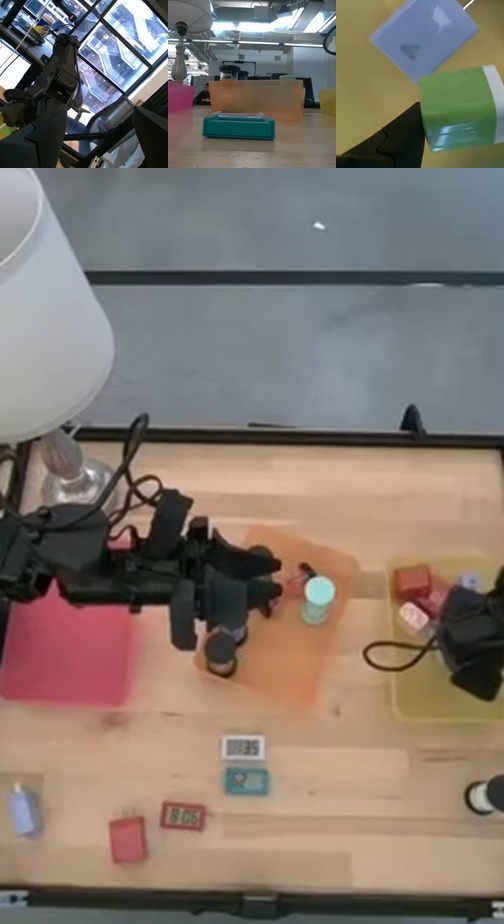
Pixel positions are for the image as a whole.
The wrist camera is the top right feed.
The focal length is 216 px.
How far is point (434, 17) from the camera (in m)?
0.129
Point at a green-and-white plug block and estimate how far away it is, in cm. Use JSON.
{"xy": [461, 112], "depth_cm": 9.0}
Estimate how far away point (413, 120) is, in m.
0.082
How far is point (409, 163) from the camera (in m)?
0.073
